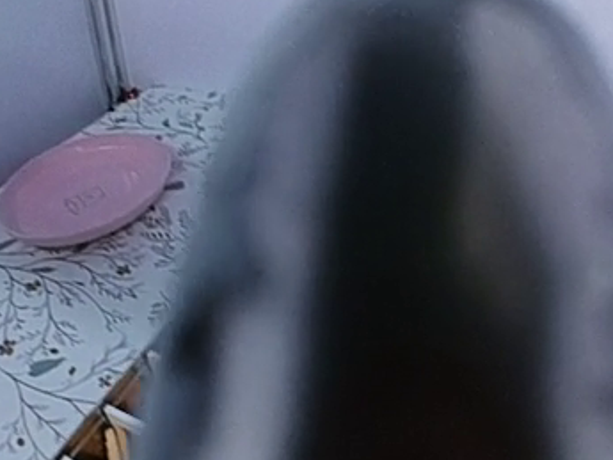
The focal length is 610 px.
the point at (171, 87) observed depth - 33in
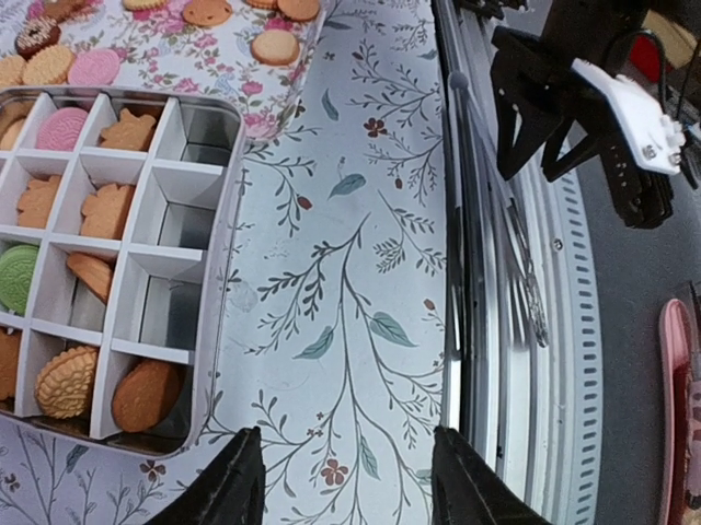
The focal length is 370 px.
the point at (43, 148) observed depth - 6in
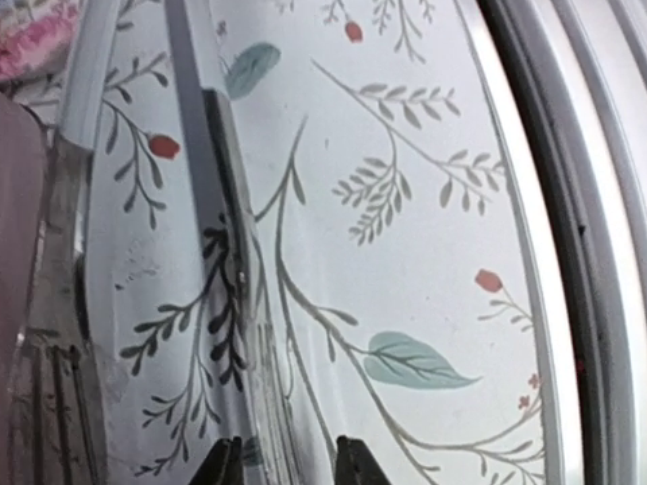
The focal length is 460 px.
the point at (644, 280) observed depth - 5in
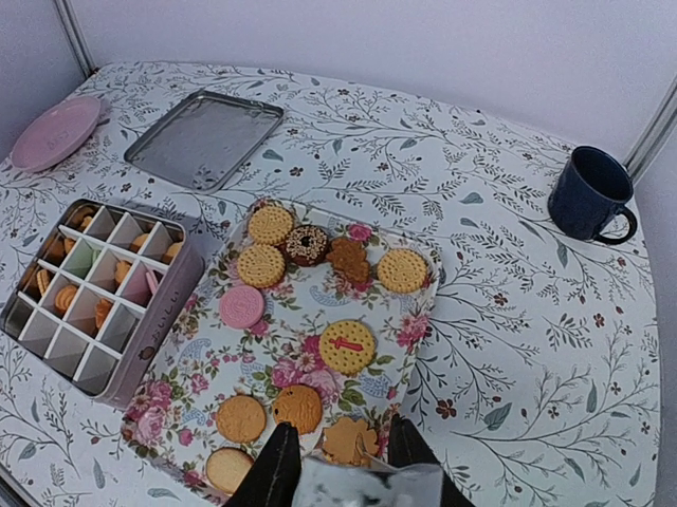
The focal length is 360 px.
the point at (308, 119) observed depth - 19in
